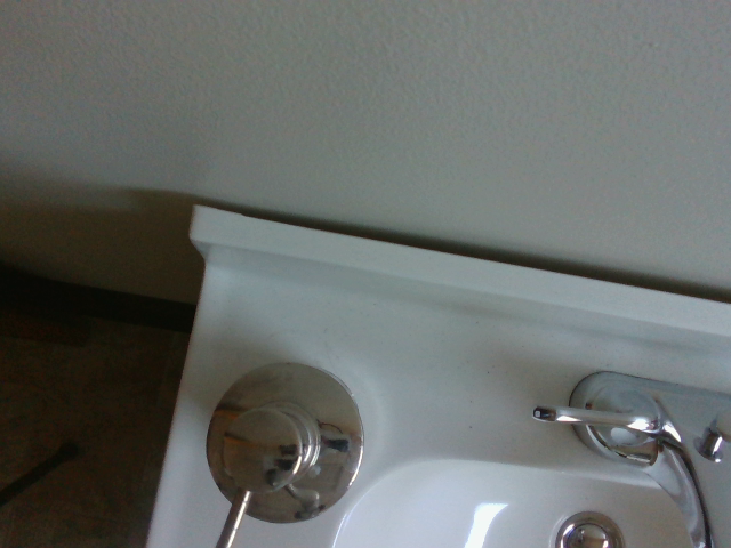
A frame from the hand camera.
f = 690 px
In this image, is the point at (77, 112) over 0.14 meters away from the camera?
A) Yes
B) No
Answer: A)
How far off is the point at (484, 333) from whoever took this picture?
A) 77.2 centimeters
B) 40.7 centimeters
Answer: B)
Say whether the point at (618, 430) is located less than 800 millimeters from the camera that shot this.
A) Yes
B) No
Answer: A)
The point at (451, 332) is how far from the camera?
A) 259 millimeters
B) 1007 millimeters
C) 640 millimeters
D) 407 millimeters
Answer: D)
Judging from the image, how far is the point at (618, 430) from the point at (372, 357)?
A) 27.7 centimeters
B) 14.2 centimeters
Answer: B)
